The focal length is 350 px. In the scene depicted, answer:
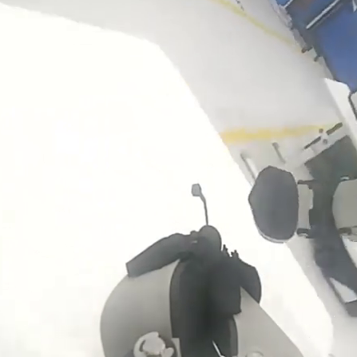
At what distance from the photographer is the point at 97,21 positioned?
1.984 m

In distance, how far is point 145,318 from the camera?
10.5 centimetres

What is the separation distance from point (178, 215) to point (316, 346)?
0.311 metres

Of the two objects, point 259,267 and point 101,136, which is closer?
point 101,136

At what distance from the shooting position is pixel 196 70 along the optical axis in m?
2.625

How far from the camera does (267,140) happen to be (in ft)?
9.516

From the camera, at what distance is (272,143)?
2.942m

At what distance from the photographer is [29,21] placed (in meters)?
0.465

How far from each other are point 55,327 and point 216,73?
2.758 metres

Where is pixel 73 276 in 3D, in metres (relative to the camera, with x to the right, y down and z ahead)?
(-0.089, 0.085, 0.299)

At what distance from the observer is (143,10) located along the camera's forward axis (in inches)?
97.21

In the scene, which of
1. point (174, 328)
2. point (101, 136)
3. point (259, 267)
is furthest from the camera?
point (259, 267)

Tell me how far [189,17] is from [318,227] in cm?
297.8

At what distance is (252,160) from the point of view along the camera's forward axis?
8.196ft

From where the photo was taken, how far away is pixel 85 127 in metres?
0.430

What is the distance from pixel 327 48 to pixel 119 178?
20.203 feet

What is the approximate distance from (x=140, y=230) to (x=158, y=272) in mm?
275

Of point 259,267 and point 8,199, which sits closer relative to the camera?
point 8,199

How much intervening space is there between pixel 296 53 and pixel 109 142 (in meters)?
5.502

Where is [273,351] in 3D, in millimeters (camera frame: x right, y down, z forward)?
(26, 46, 86)

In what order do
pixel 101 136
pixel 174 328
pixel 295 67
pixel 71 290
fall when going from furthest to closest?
pixel 295 67 > pixel 101 136 > pixel 71 290 > pixel 174 328

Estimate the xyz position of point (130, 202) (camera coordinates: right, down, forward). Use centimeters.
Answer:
(-5.2, 3.2, 40.8)
